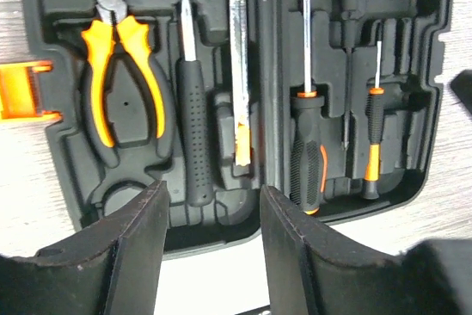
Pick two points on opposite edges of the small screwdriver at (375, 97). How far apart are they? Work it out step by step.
True span ≈ 14.2 cm
Edge pixels: (370, 199), (380, 25)
Span in the image = √((380 - 370)² + (199 - 25)²) = 174 px
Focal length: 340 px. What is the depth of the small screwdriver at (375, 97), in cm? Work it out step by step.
Depth = focal length · true span / span in the image = 340 · 14.2 / 174 = 27.7 cm
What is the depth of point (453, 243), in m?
0.035
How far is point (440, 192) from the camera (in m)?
0.353
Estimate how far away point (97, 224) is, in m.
0.096
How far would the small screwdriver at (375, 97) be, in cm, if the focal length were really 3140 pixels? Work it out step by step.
Depth = focal length · true span / span in the image = 3140 · 14.2 / 174 = 256.3 cm
